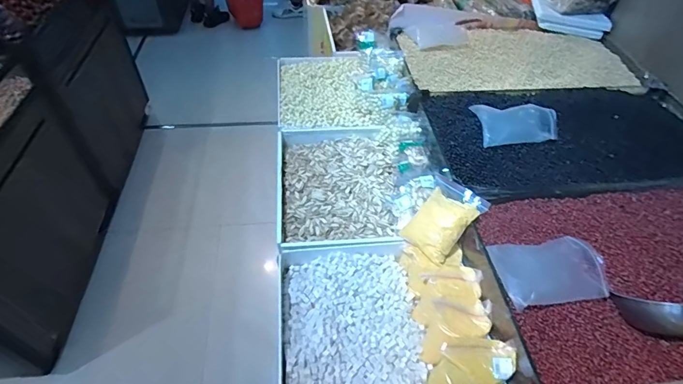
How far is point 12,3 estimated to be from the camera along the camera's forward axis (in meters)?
1.428

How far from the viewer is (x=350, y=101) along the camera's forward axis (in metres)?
1.210

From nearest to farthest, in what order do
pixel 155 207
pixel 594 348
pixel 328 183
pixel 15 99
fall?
pixel 594 348 < pixel 328 183 < pixel 15 99 < pixel 155 207

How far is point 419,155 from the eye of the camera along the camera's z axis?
1007 millimetres

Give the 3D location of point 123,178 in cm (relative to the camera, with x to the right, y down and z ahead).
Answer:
(-112.1, -6.8, 198.9)

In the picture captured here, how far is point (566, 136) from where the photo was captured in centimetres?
98.1

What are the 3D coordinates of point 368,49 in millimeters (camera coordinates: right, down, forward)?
(94, -490, 1331)

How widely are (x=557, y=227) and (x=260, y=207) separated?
4.480 ft

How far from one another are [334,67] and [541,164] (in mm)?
757

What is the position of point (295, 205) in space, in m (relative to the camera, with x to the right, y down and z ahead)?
(-0.119, 0.035, 0.993)

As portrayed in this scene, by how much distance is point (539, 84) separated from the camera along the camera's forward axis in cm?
116.9

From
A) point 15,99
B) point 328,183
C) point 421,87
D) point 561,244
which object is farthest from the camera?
point 15,99

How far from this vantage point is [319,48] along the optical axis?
179.3cm

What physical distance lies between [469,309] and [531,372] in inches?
5.88

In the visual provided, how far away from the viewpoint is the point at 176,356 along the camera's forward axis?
1.559m

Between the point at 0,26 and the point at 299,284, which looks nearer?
the point at 299,284

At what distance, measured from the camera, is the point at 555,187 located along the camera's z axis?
889mm

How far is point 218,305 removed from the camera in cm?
168.1

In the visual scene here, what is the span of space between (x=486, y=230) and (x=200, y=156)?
1681 millimetres

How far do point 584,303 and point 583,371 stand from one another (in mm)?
120

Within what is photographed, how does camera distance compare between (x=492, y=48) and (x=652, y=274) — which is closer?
(x=652, y=274)

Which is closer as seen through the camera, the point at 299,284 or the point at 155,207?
the point at 299,284

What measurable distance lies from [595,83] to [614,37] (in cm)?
33.0
